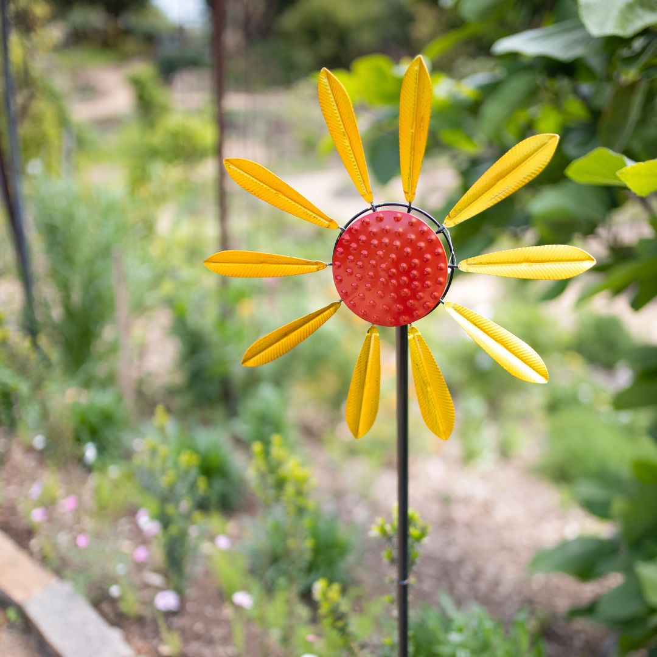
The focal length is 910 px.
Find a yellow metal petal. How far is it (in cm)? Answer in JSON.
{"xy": [413, 123], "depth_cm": 77.7}
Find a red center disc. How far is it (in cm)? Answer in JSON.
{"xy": [389, 267], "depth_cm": 79.8}
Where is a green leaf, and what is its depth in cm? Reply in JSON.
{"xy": [551, 42], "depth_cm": 103.2}
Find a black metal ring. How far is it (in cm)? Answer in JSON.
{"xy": [438, 232], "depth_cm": 84.4}
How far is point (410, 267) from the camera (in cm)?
79.4
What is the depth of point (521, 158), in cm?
76.8
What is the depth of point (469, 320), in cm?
78.4
